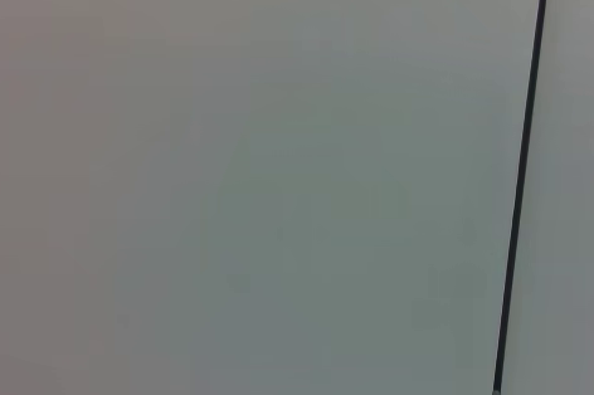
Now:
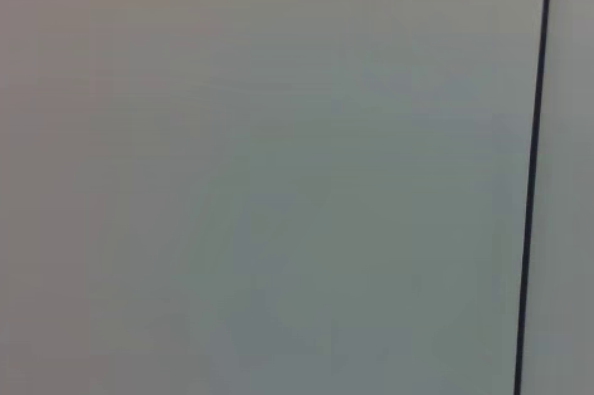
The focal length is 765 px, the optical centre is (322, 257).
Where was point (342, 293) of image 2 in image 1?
[318, 246]
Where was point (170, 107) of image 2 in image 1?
[136, 37]
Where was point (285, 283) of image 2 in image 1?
[256, 233]
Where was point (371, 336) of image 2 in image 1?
[347, 293]
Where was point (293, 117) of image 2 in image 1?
[270, 52]
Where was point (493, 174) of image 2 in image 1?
[485, 121]
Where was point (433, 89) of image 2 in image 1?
[423, 27]
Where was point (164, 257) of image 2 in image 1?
[125, 200]
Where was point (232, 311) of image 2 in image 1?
[198, 261]
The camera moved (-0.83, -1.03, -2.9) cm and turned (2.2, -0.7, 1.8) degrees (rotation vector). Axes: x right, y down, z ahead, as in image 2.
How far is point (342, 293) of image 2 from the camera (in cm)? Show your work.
In image 1: (318, 246)
Lens distortion: small
Without the rotation = (318, 246) rotated by (-2.2, 0.7, -1.8) degrees = (327, 275)
Disparity in y = 275 - 293 = -18 px
Pixels from centre = 275 - 257 = 18 px
Depth = (focal length · move down - pixels from centre · move ahead) / disparity = (765 · (-1.03) - 18 · (-2.9)) / (-18) = (-787.95 - (-52.2)) / (-18) = -735.75 / (-18) = 40.9 cm
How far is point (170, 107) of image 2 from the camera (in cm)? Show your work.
In image 1: (136, 37)
Lens distortion: small
Without the rotation = (136, 37) rotated by (-2.2, 0.7, -1.8) degrees = (141, 75)
Disparity in y = 75 - 107 = -32 px
Pixels from centre = 75 - 257 = -182 px
Depth = (focal length · move down - pixels from centre · move ahead) / disparity = (765 · (-1.03) - (-182) · (-2.9)) / (-32) = (-787.95 - 527.8) / (-32) = -1315.75 / (-32) = 41.1 cm
